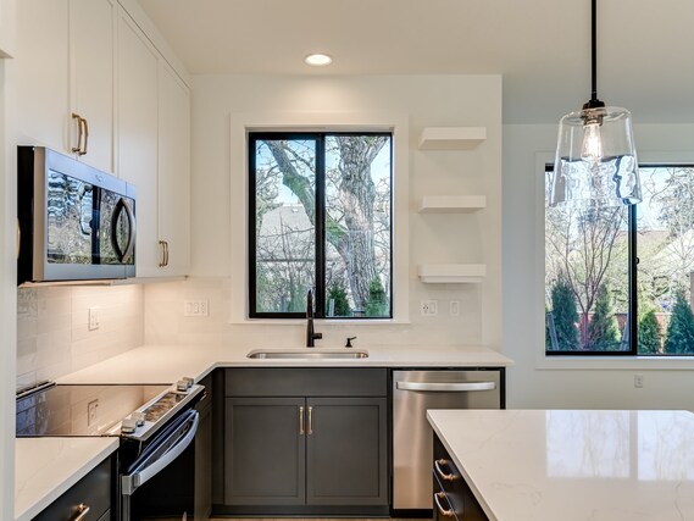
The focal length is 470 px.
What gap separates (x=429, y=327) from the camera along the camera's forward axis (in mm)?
3023

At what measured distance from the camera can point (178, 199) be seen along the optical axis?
8.96 ft

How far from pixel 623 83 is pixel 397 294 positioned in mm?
2019

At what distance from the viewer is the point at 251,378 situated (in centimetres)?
248

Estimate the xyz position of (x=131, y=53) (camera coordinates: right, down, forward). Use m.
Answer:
(-0.97, -0.93, 2.07)

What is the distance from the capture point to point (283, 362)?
2.47 m

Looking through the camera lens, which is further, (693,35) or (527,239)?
(527,239)

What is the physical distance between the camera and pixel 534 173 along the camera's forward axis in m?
3.91

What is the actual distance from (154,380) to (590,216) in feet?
11.8

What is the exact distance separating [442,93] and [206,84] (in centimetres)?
152

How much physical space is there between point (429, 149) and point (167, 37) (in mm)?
1657

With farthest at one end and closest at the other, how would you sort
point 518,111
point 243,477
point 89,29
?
point 518,111 > point 243,477 > point 89,29

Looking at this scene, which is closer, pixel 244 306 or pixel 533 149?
pixel 244 306

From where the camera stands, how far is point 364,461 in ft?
8.23

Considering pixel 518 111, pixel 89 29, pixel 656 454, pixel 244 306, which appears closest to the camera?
pixel 656 454

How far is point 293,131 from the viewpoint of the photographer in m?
3.10

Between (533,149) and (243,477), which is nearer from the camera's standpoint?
(243,477)

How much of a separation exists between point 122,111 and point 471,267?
2.05 metres

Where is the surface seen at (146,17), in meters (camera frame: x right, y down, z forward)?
(-0.97, -1.18, 2.24)

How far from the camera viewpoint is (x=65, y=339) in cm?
205

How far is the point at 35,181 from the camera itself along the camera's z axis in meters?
1.16

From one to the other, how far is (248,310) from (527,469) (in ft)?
7.31

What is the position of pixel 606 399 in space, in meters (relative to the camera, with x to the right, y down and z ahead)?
(2.12, 1.14, 3.90)
